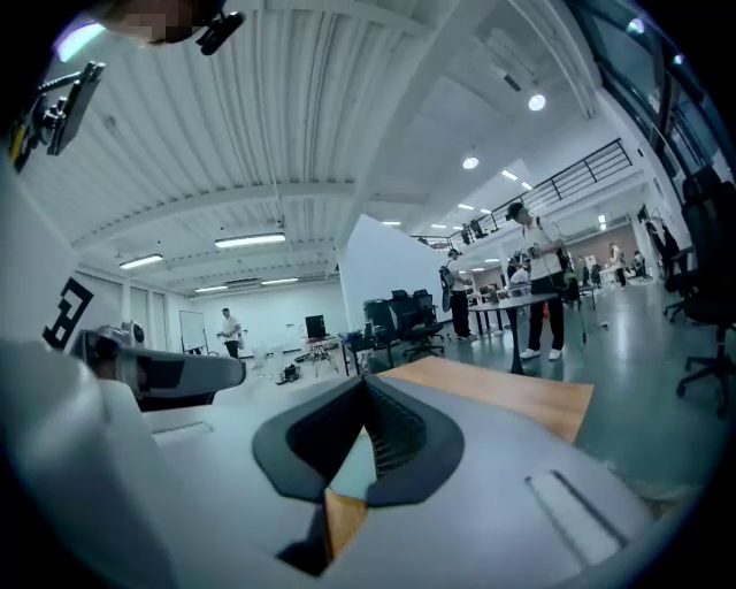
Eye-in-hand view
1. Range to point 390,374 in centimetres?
The camera is 101.6cm from point 390,374.
